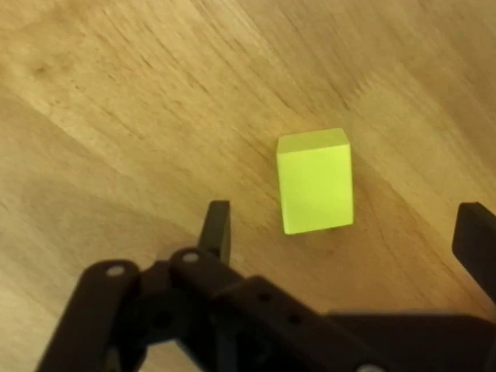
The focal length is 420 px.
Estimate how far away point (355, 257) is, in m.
0.21
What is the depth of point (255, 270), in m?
0.20
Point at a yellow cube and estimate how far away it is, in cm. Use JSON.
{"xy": [313, 154], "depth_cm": 15.7}
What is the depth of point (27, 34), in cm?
15.9
